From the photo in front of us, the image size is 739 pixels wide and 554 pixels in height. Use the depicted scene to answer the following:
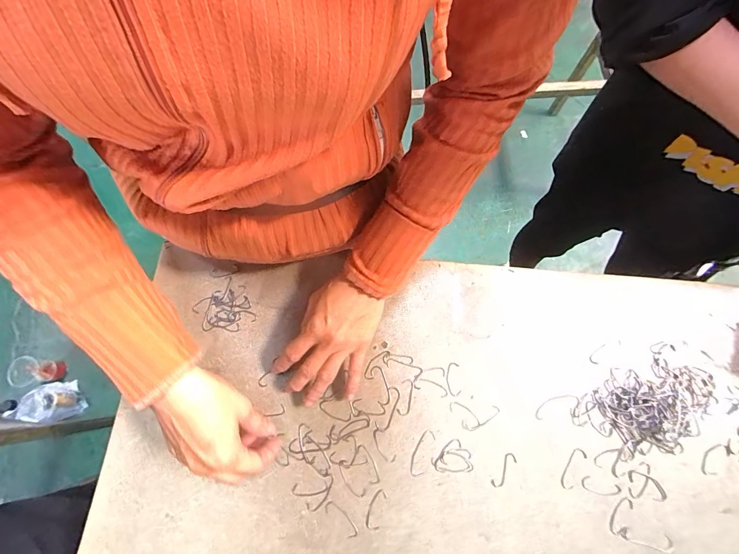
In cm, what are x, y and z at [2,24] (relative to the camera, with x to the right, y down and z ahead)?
(-13.7, -9.4, 12.7)

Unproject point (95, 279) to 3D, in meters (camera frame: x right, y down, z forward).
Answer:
(-0.198, 0.002, 0.245)

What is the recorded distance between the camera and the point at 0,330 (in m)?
1.30

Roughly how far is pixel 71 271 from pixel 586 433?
49.4 centimetres

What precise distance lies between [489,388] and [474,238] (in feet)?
3.44

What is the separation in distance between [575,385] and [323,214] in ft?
1.09

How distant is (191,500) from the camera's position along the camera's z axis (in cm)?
35.6

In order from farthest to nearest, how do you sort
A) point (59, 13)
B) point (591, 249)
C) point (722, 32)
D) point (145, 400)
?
point (591, 249), point (722, 32), point (145, 400), point (59, 13)

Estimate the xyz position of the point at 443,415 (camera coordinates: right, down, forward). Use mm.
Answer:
(81, 152, 373)

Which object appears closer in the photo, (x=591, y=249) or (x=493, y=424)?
(x=493, y=424)

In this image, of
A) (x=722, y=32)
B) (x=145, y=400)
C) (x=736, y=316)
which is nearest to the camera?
(x=145, y=400)

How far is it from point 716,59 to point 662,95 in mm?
57

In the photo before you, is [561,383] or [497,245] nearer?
[561,383]

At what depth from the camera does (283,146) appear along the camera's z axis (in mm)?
215

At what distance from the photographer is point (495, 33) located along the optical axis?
0.21 meters

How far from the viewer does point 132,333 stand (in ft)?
0.82

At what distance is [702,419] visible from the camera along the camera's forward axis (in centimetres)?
36.7

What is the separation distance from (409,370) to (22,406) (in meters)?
1.32

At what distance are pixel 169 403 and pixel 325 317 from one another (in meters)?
0.15

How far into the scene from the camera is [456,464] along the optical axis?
36.1cm

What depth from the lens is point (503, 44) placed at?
8.65 inches

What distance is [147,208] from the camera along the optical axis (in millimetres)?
327

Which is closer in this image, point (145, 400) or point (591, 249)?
point (145, 400)
